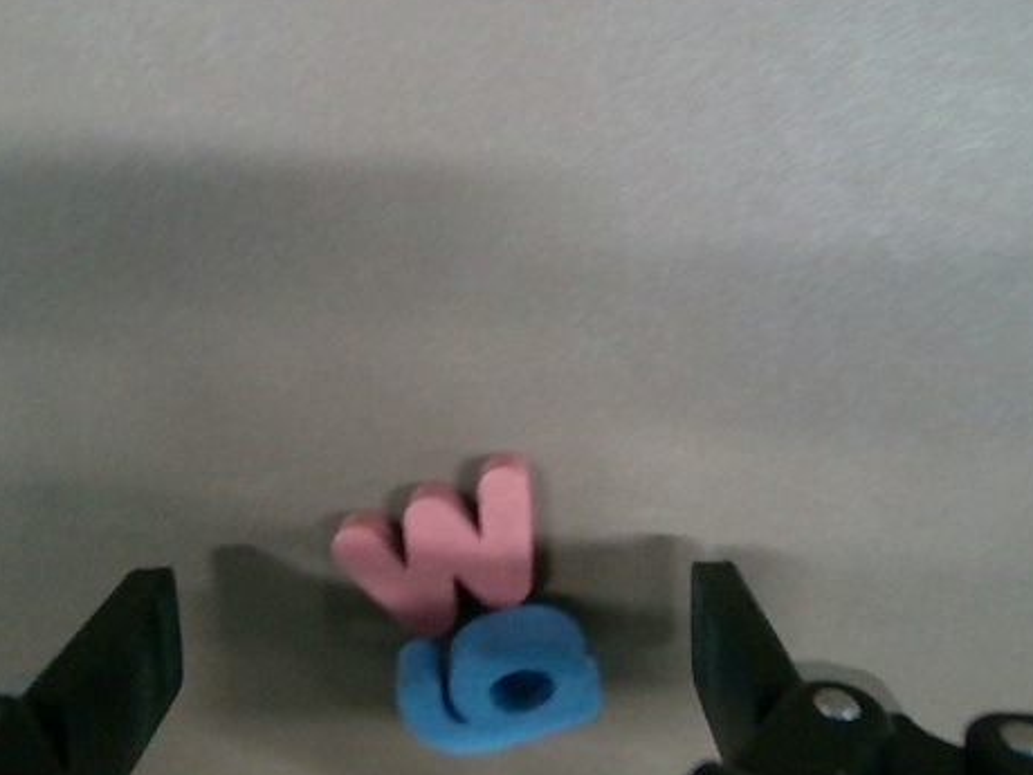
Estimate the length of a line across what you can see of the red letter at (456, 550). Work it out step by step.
Physical size ≈ 3.3 cm
Opposite edges: (362, 589), (534, 518)
Size in the image = √((534 − 362)² + (589 − 518)²) = 186 px
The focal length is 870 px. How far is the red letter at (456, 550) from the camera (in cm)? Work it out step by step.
Distance from the camera = focal length × physical size / size in the image = 870 × 3.3 / 186 = 15.4 cm
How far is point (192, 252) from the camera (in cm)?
15.5
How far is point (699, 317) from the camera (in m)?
0.152
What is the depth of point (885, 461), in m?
0.153
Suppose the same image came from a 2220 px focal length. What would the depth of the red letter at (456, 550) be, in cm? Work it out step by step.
Distance from the camera = focal length × physical size / size in the image = 2220 × 3.3 / 186 = 39.4 cm
